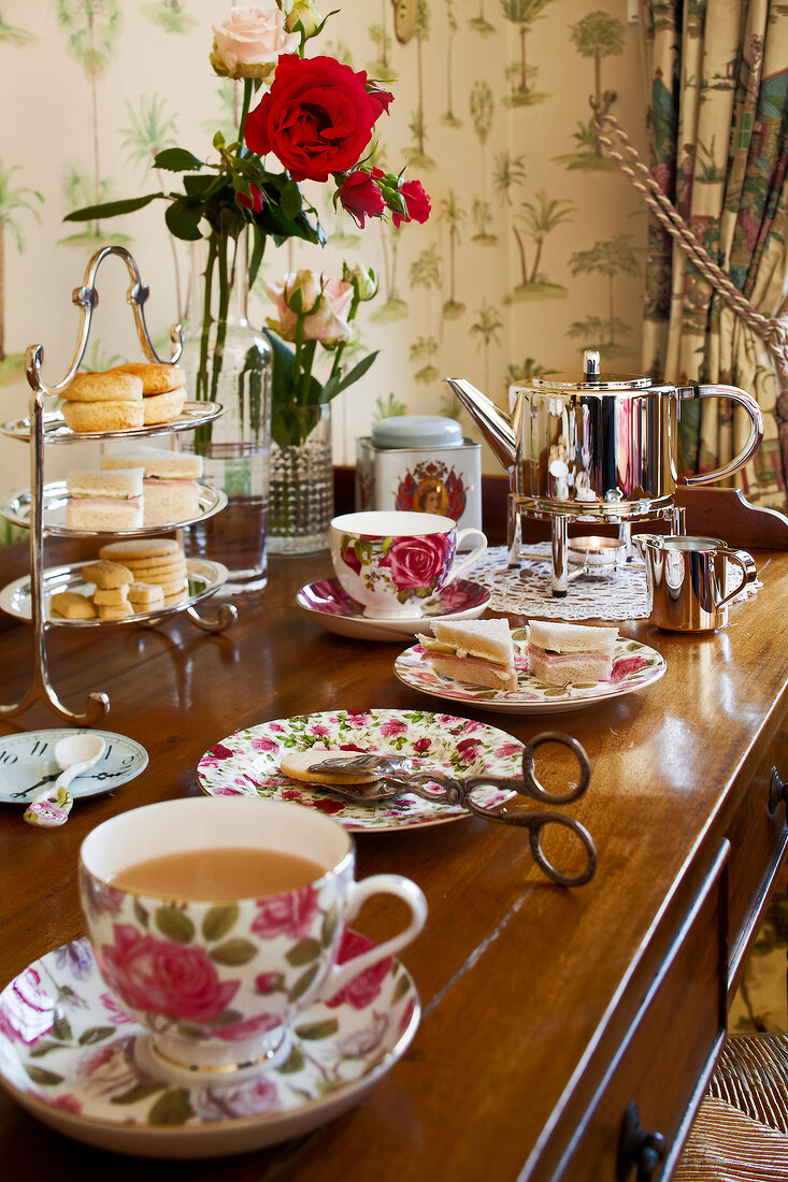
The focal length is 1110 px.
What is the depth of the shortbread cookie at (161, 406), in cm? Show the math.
Edges: (143, 411), (186, 400)
Real span ≈ 3.6 cm
Span in pixels = √((186 - 143)² + (411 - 400)²) = 44 px
Distance from the camera = focal length · real span / span in pixels = 1110 · 3.6 / 44 = 90.8 cm
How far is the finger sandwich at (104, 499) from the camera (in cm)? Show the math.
Edges: (67, 502), (143, 502)
Real span ≈ 6.2 cm
Span in pixels = 143 - 67 = 76 px
Distance from the camera = focal length · real span / span in pixels = 1110 · 6.2 / 76 = 90.6 cm
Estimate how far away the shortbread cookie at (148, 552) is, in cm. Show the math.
Edges: (100, 557), (178, 542)
Real span ≈ 6.9 cm
Span in pixels = √((178 - 100)² + (557 - 542)²) = 79 px
Distance from the camera = focal length · real span / span in pixels = 1110 · 6.9 / 79 = 96.9 cm
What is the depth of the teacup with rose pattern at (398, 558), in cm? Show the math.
Edges: (329, 546), (486, 546)
Real span ≈ 14.2 cm
Span in pixels = 486 - 329 = 157 px
Distance from the camera = focal length · real span / span in pixels = 1110 · 14.2 / 157 = 100.4 cm
